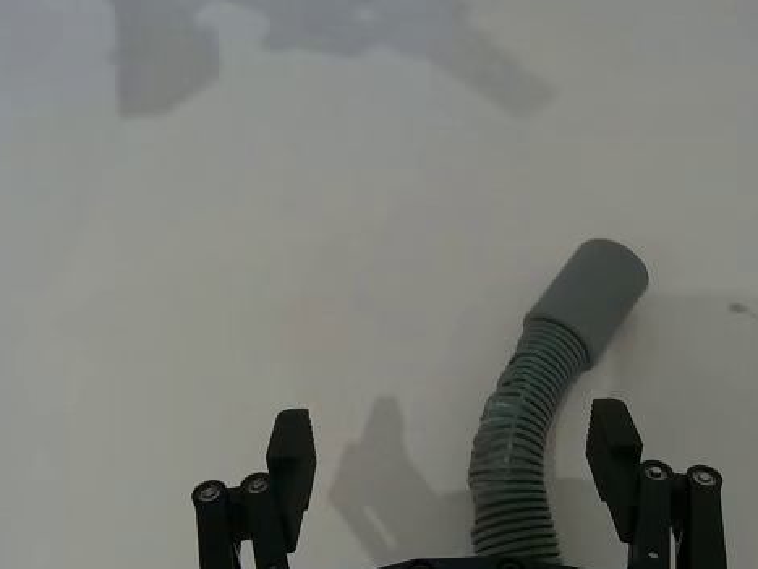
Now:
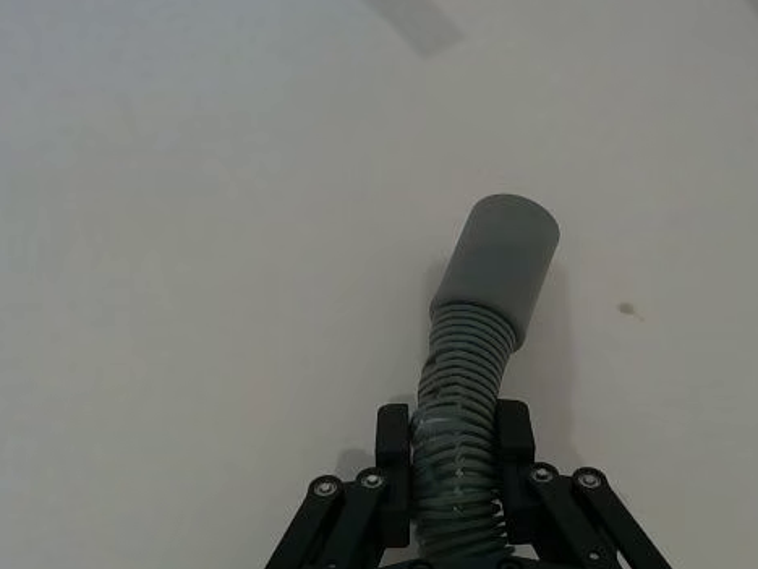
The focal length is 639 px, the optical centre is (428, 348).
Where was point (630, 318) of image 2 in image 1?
[742, 316]
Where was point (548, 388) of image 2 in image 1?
[662, 392]
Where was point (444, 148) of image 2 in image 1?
[541, 198]
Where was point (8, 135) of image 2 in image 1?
[208, 258]
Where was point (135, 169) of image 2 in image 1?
[297, 265]
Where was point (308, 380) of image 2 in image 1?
[448, 412]
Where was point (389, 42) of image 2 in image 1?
[483, 119]
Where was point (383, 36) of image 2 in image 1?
[477, 115]
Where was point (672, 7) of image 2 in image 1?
[747, 18]
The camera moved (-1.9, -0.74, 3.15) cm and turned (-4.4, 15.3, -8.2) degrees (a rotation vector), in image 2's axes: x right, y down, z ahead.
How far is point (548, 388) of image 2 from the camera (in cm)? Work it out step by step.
Match in image 1: (662, 392)
Lens distortion: small
Without the rotation = (662, 392) rotated by (4.4, -15.3, 8.2) degrees = (477, 361)
Parallax in x = 477 - 548 = -71 px
Pixels from centre = 477 - 428 = 49 px
Depth = (focal length * move right - pixels from centre * move ahead) / parallax = (639 * (-1.9) - 49 * 3.15) / (-71) = (-1214.1 - 154.35) / (-71) = -1368.45 / (-71) = 19.3 cm
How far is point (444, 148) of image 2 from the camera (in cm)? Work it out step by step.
Match in image 1: (541, 198)
Lens distortion: small
Without the rotation = (541, 198) rotated by (4.4, -15.3, 8.2) degrees = (394, 154)
Parallax in x = 394 - 444 = -50 px
Pixels from centre = 394 - 428 = -34 px
Depth = (focal length * move right - pixels from centre * move ahead) / parallax = (639 * (-1.9) - (-34) * 3.15) / (-50) = (-1214.1 - (-107.1)) / (-50) = -1107 / (-50) = 22.1 cm
